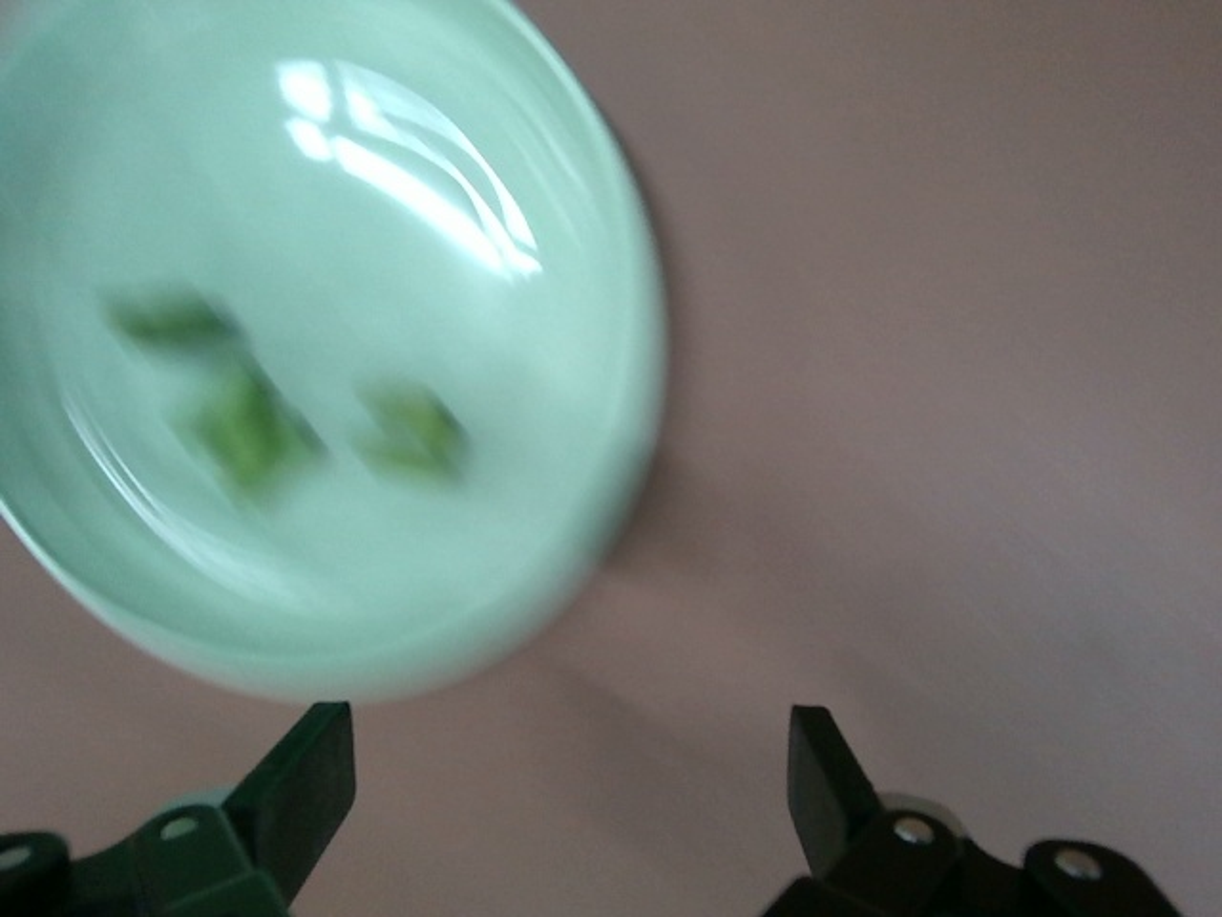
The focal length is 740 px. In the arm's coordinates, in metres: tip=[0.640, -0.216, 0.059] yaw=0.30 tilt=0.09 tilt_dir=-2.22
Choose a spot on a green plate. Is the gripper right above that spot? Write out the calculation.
Green plate: pixel (346, 453)
Spot straight below the gripper: (599, 638)
Offset right in the image ≈ -0.073 m
Offset up in the image ≈ 0.059 m
Image right, in the arm's axes = (cos(yaw), sin(yaw)) = (cos(0.30), sin(0.30)) = (0.955, 0.296)
Image up, in the arm's axes = (-sin(yaw), cos(yaw)) = (-0.296, 0.955)
Move = offset right * image right + offset up * image up = -0.073 * (0.955, 0.296) + 0.059 * (-0.296, 0.955) = (-0.087, 0.035) m
Target = tip + move = (0.640, -0.216) + (-0.087, 0.035) = (0.553, -0.181) m
Length of the move = sqrt((-0.087)^2 + 0.035^2) = 0.094 m
Lined up (within 0.02 m)? 0.094 >= 0.02, so no
